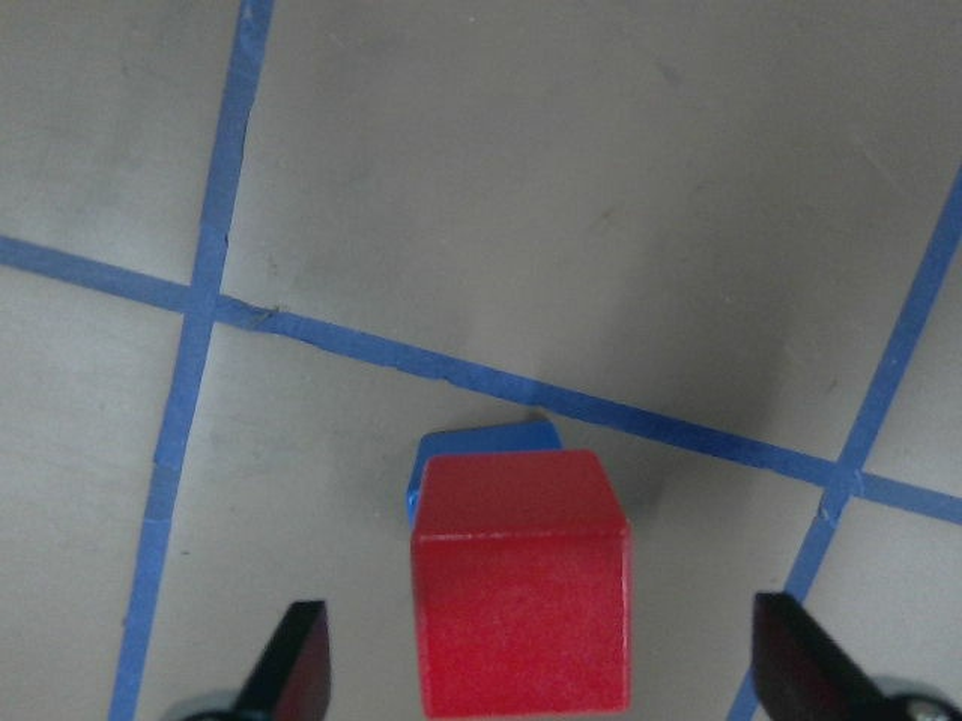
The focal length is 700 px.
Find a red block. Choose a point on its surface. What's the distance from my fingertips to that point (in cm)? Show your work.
Where the fingertips would meet: pixel (535, 612), depth ≈ 16.0 cm
Red block: pixel (522, 536), depth ≈ 15.7 cm
Forward = object depth - fingertip depth = 15.7 - 16.0 = -0.3 cm
Right of the fingertips ≈ -0.3 cm
Down from the fingertips ≈ -1.8 cm
Distance = √(forward² + right² + down²) = √((-0.3)² + (-0.3)² + (-1.8)²) = 1.8 cm
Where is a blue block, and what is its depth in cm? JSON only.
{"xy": [519, 436], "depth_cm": 23.7}
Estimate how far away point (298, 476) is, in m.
0.253
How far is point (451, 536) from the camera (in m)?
0.157
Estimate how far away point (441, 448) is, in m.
0.235
